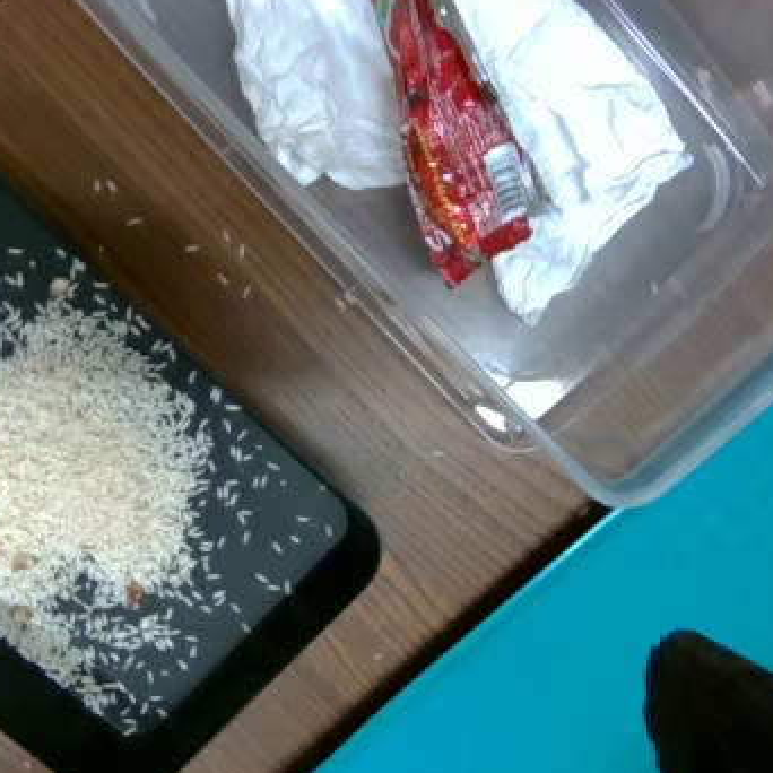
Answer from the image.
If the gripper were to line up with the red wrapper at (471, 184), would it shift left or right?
right
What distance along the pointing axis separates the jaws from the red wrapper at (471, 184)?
256 mm
